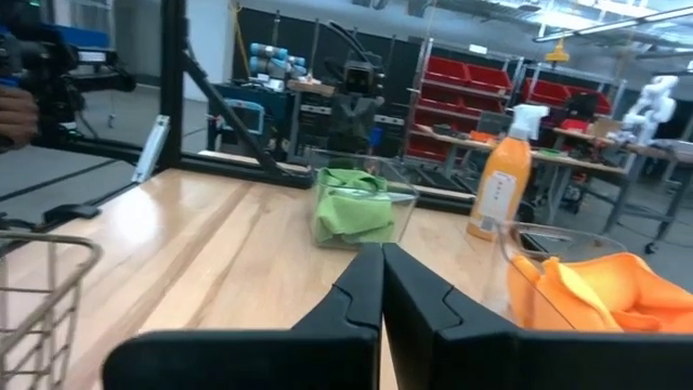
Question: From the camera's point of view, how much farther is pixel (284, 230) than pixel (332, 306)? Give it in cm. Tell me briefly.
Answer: By about 47.6 centimeters.

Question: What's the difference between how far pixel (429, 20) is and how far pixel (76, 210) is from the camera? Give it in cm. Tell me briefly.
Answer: 361.3 centimeters behind.

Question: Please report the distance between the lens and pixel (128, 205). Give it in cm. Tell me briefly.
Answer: Roughly 52.7 centimeters from the viewpoint.

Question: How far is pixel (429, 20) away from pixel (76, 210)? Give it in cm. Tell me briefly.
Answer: They're about 438.1 centimeters apart.

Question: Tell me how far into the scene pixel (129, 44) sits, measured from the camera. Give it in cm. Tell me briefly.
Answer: Around 419.2 centimeters.

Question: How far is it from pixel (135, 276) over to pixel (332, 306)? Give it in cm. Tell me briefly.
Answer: Roughly 38.7 centimeters.

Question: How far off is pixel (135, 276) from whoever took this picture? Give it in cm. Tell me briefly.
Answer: About 37.4 centimeters from the camera.

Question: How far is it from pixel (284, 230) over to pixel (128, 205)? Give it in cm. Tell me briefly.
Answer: Looks like 23.8 centimeters.

